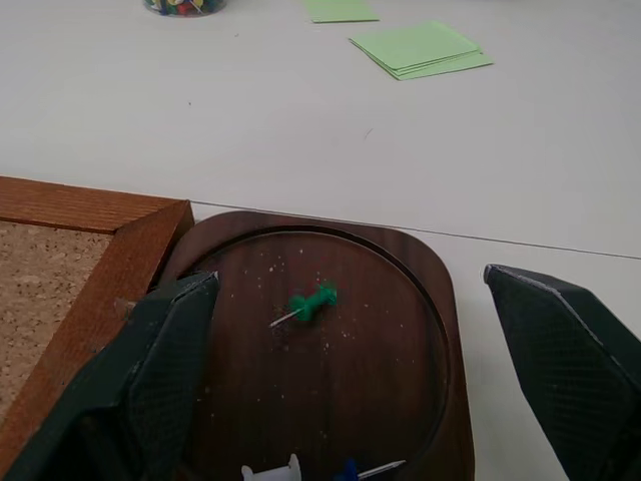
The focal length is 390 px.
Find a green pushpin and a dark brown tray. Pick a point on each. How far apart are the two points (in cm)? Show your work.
Green pushpin: pixel (303, 308), depth ≈ 12.1 cm
Dark brown tray: pixel (364, 385), depth ≈ 10.8 cm
Gap in the image plane ≈ 2.6 cm
Depth gap = 12.1 - 10.8 = 1.3 cm
Total distance = √(gap in the image plane² + depth gap²) = √(2.6² + 1.3²) = 2.9 cm
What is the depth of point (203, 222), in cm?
13.9
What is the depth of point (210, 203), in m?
0.158
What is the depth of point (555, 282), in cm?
8.1
